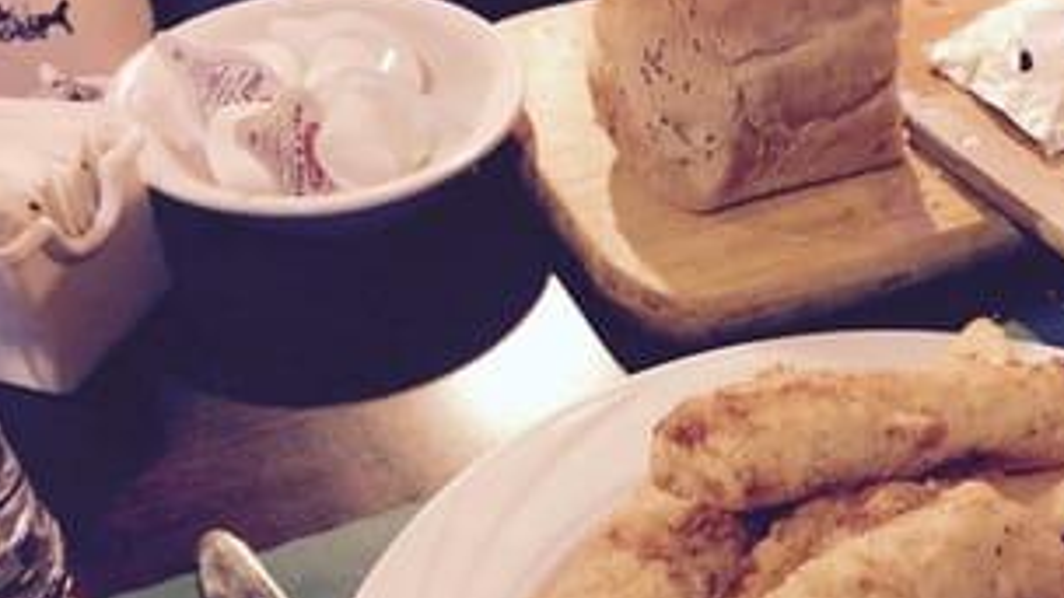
camera depth of the white ceramic plate at [449, 96]	75.1 cm
